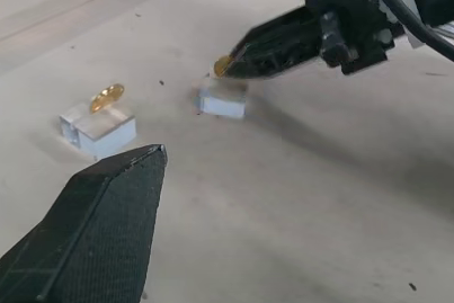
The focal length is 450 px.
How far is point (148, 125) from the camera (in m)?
0.271
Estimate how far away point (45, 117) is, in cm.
26.3
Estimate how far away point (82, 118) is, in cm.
25.6
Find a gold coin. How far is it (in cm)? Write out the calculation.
Location: (113, 94)
Endpoints: (90, 105), (123, 88)
Span in pixels = sqrt((123 - 90)^2 + (105 - 88)^2) = 37 px
Physical span ≈ 2.2 cm
Distance = focal length * physical span / span in pixels = 450 * 2.2 / 37 = 26.8 cm
